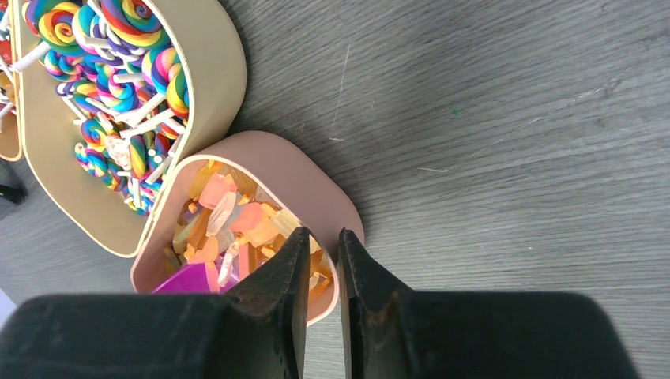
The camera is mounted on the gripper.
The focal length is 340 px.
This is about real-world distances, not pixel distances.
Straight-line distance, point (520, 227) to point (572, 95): 5.7 cm.
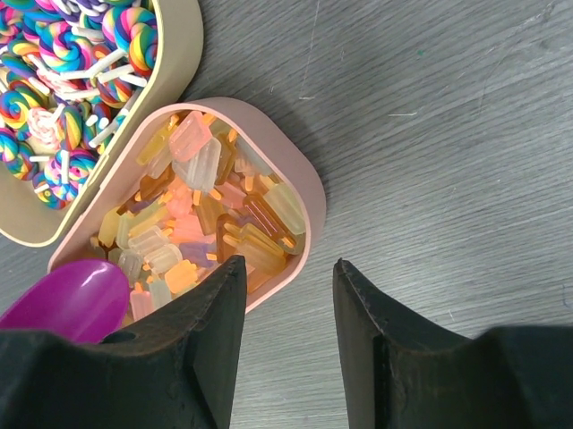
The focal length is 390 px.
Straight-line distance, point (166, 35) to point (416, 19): 10.6 cm.
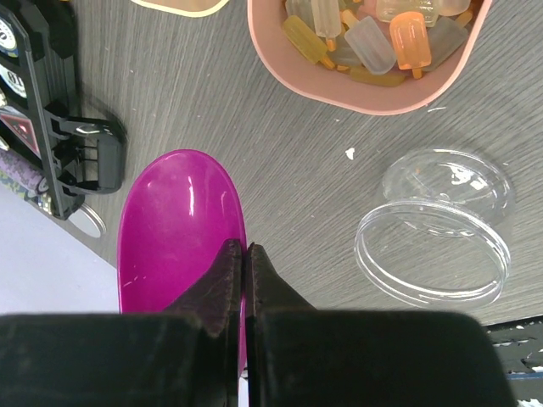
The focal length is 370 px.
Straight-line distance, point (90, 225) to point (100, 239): 6.3 cm.
